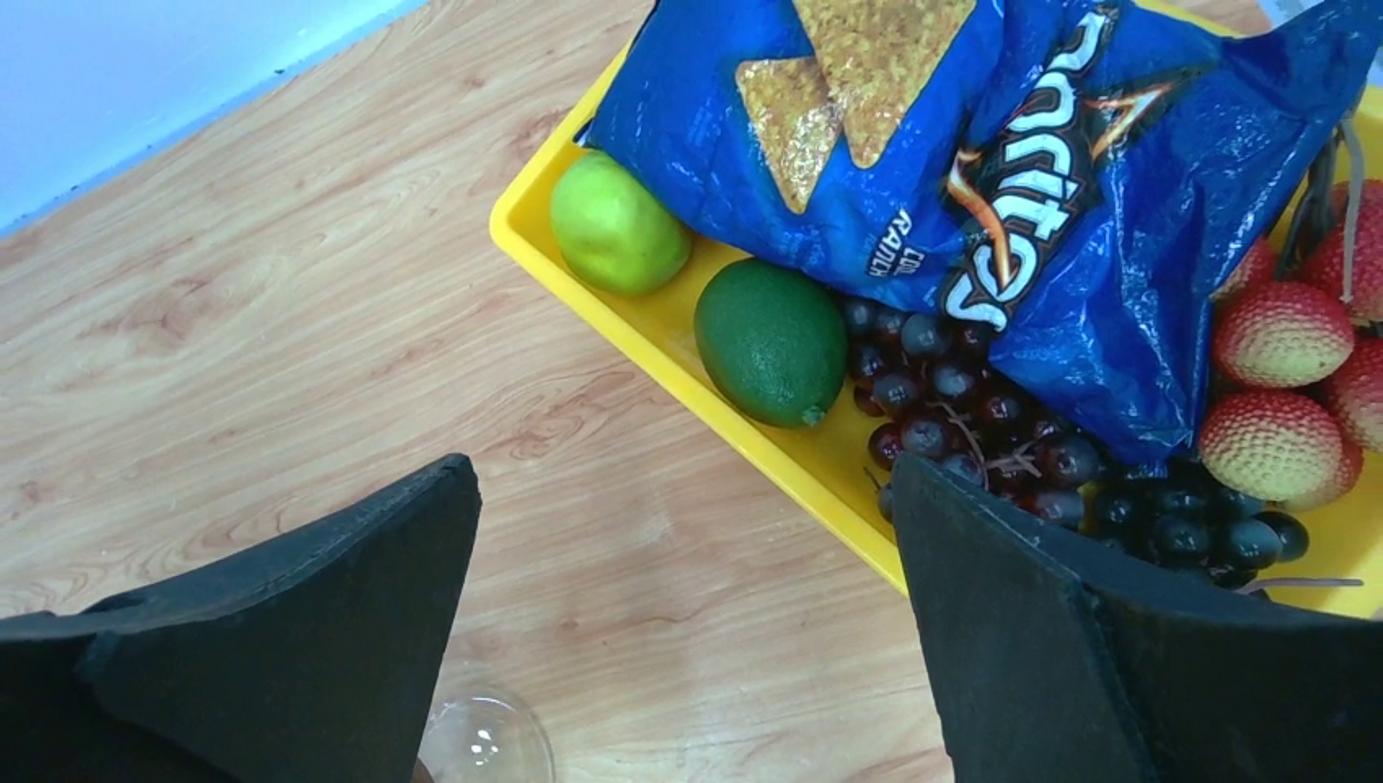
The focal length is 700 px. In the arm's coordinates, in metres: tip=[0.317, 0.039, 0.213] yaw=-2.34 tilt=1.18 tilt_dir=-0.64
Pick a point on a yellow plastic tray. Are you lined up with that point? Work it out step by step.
Yellow plastic tray: pixel (659, 314)
Spot straight below the gripper: (806, 536)
Gap right in the image ≈ -0.070 m
Gap up in the image ≈ 0.118 m
Image right, in the arm's axes = (cos(yaw), sin(yaw)) = (cos(-2.34), sin(-2.34)) = (-0.696, -0.718)
Image up, in the arm's axes = (-sin(yaw), cos(yaw)) = (0.718, -0.696)
Move = gap right · image right + gap up · image up = -0.070 · (-0.696, -0.718) + 0.118 · (0.718, -0.696) = (0.133, -0.032) m
Goal = tip + move = (0.317, 0.039) + (0.133, -0.032) = (0.450, 0.007) m
Distance to move = √(0.133² + (-0.032)²) = 0.137 m
Lined up (within 0.02 m)? 0.137 ≥ 0.02, so no
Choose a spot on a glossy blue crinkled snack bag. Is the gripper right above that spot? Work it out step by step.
Glossy blue crinkled snack bag: pixel (1106, 139)
Spot straight below the gripper: (806, 536)
Gap right in the image ≈ 0.129 m
Gap up in the image ≈ 0.129 m
Image right, in the arm's axes = (cos(yaw), sin(yaw)) = (cos(-2.34), sin(-2.34)) = (-0.696, -0.718)
Image up, in the arm's axes = (-sin(yaw), cos(yaw)) = (0.718, -0.696)
Move = gap right · image right + gap up · image up = 0.129 · (-0.696, -0.718) + 0.129 · (0.718, -0.696) = (0.003, -0.182) m
Goal = tip + move = (0.317, 0.039) + (0.003, -0.182) = (0.320, -0.143) m
Distance to move = √(0.003² + (-0.182)²) = 0.182 m
Lined up (within 0.02 m)? 0.182 ≥ 0.02, so no
